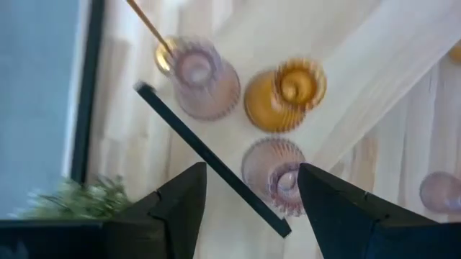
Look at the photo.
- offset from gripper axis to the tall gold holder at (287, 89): right: 3.0 cm, up: 2.6 cm
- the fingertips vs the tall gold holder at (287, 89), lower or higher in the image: lower
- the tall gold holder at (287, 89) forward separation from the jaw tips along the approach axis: 7.5 cm
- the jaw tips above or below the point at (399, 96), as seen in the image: below
